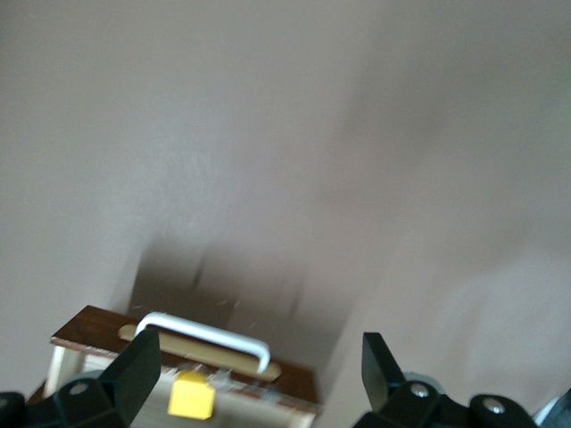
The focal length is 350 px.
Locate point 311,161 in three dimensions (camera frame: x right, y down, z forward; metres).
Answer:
(0.037, -0.081, 0.526)

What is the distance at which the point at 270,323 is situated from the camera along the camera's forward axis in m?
0.591

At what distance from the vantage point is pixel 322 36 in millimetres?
483

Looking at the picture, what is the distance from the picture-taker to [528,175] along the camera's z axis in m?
0.540

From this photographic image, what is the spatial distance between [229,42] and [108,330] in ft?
1.355

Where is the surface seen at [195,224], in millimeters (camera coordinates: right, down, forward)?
(-145, 14, 545)

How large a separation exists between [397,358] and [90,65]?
2.230ft

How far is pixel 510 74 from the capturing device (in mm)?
502

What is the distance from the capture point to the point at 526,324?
0.605m

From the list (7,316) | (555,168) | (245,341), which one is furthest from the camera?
(7,316)

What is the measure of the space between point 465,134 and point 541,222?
0.659ft

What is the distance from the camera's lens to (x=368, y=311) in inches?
23.22

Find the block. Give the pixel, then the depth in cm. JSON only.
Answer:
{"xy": [193, 395], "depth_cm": 42.8}

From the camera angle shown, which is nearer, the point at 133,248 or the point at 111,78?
the point at 111,78

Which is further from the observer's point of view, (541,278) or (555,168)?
(541,278)

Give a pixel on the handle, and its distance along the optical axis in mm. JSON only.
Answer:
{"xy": [210, 334], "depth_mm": 423}

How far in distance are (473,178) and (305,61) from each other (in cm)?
31.5

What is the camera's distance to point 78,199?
531 mm

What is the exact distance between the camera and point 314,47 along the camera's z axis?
19.15 inches
